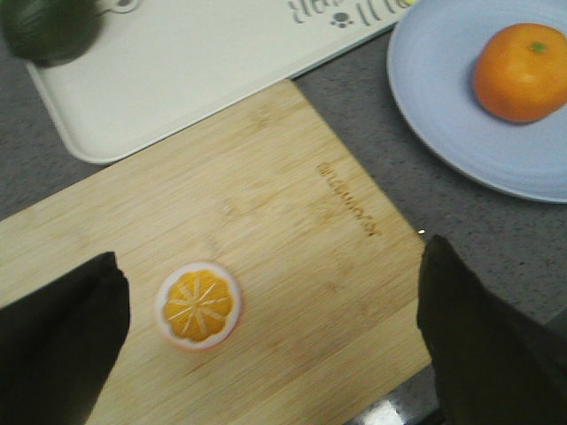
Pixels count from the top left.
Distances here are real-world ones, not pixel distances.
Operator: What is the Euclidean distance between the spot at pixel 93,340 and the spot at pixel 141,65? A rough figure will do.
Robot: 357 mm
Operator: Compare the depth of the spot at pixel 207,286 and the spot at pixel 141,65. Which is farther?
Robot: The spot at pixel 141,65
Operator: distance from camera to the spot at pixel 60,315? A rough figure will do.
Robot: 75 mm
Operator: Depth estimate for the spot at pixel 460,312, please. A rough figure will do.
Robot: 87 mm
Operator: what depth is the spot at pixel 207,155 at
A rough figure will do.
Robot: 343 mm
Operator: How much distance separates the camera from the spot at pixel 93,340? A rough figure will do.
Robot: 85 mm
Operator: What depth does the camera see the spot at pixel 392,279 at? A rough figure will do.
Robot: 298 mm
